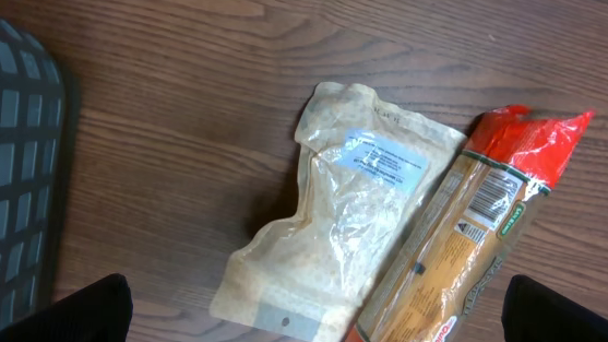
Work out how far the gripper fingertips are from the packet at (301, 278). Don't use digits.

Twenty centimetres

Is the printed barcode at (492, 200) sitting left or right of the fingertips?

Right

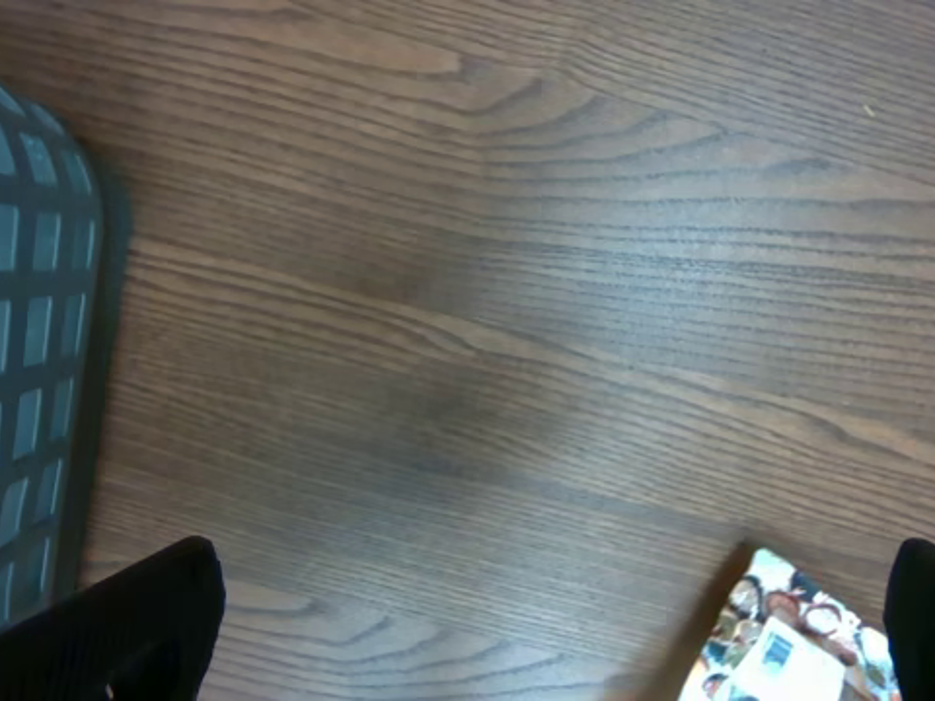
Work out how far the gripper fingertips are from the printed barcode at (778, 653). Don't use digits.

Thirty-one centimetres

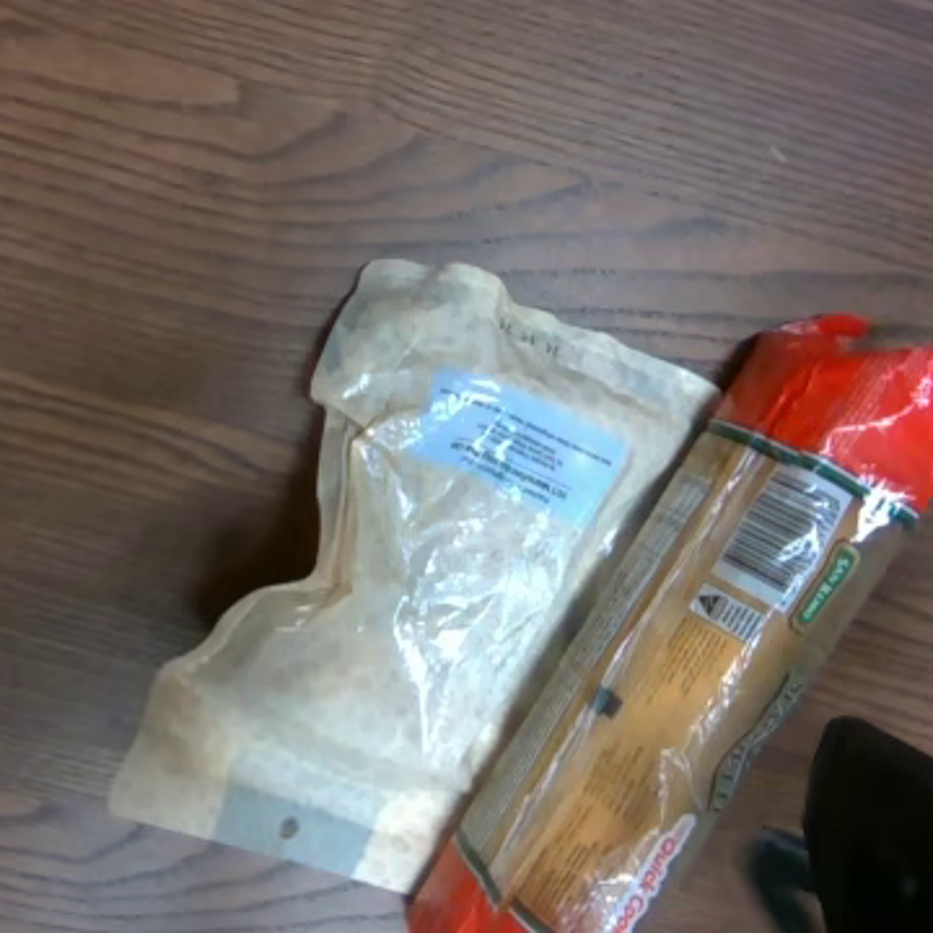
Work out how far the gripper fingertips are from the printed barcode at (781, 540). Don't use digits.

Twenty-two centimetres

